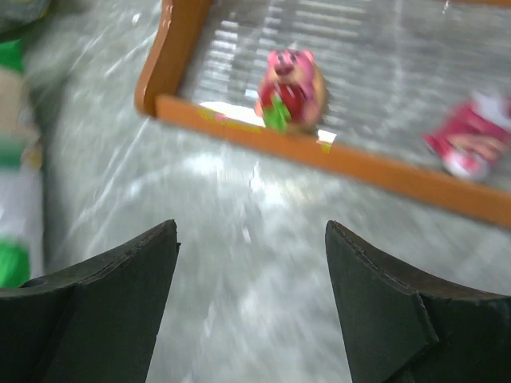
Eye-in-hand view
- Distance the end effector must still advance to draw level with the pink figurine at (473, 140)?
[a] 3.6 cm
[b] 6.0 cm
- b
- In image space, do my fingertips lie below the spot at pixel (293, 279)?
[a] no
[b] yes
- a
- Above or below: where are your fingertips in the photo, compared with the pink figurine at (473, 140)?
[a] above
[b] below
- b
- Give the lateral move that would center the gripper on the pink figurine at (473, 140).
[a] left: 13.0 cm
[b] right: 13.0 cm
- b
